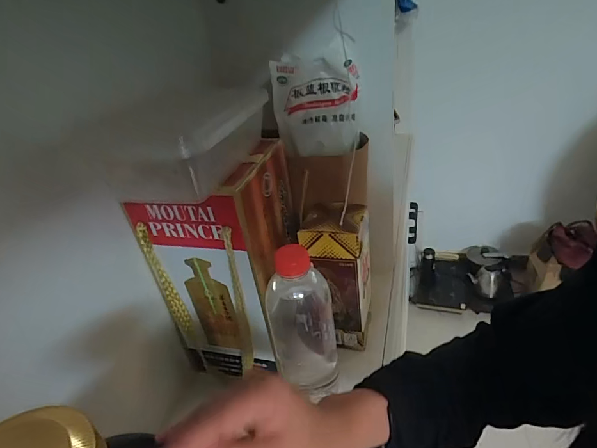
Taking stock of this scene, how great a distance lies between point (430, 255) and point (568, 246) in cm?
56.1

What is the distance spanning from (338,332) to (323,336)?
78 mm

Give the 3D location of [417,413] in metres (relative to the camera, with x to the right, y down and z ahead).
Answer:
(0.103, 0.164, 0.310)

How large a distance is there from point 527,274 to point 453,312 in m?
0.491

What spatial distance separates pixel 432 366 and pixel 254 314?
0.221 m

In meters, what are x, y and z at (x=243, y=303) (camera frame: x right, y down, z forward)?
(-0.067, 0.098, 0.453)

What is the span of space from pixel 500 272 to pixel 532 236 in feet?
1.095

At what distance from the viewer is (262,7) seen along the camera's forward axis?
453mm

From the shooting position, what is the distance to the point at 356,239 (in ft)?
1.533

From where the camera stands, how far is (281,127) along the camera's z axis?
52.1cm

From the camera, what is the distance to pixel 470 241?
206.1 centimetres

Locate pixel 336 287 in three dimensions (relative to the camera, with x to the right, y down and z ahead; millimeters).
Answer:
(54, 91, 523)

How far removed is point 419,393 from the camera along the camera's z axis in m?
0.321

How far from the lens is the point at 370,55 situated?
78.4 cm

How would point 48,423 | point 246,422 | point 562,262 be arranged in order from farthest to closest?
point 562,262
point 246,422
point 48,423

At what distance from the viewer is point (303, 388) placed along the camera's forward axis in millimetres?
497

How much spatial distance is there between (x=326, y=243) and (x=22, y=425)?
0.351 meters

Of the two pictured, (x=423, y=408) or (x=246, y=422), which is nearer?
(x=246, y=422)

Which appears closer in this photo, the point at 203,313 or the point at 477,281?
the point at 203,313

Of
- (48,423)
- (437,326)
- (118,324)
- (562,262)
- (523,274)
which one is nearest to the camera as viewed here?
(48,423)

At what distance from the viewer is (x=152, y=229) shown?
0.438m

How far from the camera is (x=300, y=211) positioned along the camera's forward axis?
1.762ft

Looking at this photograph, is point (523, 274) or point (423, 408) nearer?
point (423, 408)
